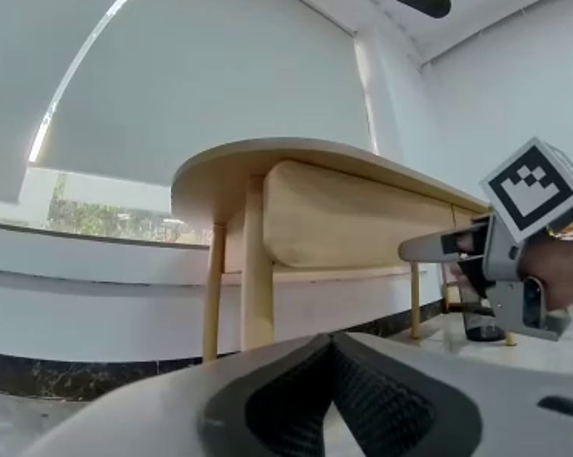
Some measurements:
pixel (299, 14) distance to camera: 150cm
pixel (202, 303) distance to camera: 60cm
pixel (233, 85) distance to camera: 105cm
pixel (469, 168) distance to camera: 183cm
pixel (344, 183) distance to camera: 27cm
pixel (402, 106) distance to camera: 160cm
